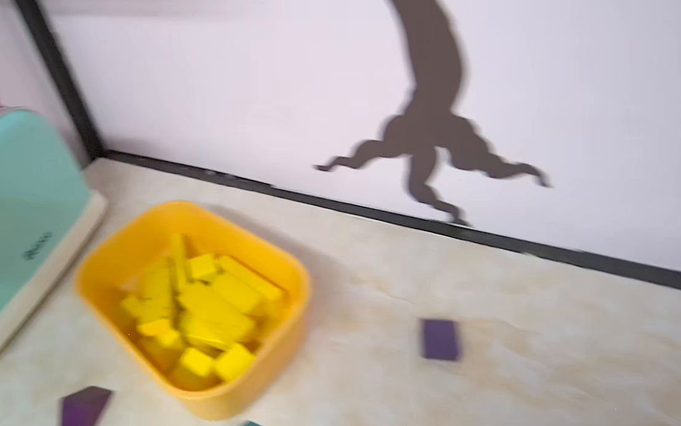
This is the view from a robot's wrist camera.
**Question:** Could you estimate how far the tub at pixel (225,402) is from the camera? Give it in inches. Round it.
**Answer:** Close to 12 inches.

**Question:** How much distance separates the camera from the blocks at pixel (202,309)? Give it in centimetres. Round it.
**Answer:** I'd estimate 40 centimetres.

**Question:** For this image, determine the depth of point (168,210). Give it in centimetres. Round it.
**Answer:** It's roughly 47 centimetres from the lens.

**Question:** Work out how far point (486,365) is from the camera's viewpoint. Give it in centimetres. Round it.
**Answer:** It's about 40 centimetres away.

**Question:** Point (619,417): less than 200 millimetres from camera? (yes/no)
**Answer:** No.

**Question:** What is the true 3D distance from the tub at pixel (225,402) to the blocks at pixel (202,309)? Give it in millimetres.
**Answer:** About 113 millimetres.

